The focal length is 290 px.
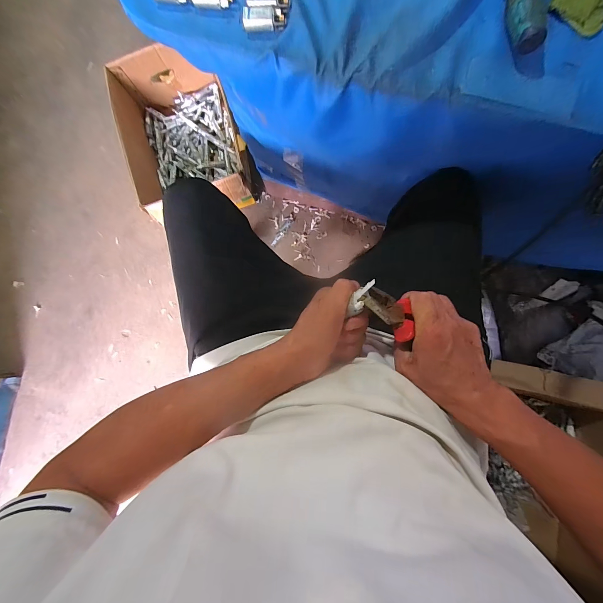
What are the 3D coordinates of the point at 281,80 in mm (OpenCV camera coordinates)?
(-23, -261, 343)

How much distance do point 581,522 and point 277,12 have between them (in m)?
0.560

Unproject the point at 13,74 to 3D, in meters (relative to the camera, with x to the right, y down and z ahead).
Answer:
(-1.015, -0.799, 1.022)

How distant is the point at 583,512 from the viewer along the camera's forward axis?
0.766ft

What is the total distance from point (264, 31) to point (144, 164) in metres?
0.688

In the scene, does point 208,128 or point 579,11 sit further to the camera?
point 208,128

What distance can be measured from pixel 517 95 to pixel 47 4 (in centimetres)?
156.6

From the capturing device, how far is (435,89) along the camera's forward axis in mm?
310

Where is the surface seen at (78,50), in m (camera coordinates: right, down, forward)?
(-0.794, -0.895, 1.035)

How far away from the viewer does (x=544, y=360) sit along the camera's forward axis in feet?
2.481

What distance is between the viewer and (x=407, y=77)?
31.1 cm

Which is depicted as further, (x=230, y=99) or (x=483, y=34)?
(x=230, y=99)

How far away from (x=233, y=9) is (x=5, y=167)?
122.5cm

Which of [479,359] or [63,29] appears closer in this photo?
[479,359]

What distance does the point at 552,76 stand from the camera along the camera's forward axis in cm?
30.5

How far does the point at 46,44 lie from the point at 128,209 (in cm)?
65.2

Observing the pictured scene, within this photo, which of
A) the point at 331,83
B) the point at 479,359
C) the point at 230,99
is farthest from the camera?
the point at 230,99

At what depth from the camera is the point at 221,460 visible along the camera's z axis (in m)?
0.234

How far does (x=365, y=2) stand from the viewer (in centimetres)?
32.0

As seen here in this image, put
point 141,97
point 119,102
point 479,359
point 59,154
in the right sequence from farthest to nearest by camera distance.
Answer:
point 59,154, point 141,97, point 119,102, point 479,359

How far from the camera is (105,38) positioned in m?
1.073

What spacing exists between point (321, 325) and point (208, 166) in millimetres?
861

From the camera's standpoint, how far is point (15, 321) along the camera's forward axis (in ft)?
3.364
